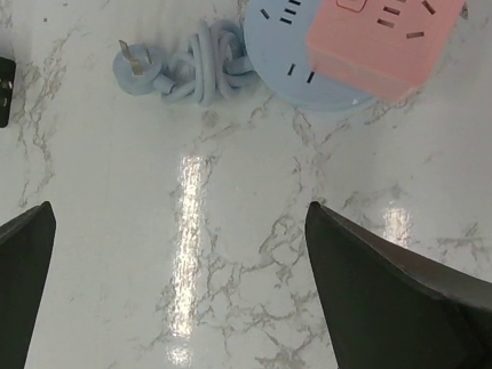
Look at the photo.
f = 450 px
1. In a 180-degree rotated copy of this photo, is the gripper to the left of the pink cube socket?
no
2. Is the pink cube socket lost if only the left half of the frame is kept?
yes
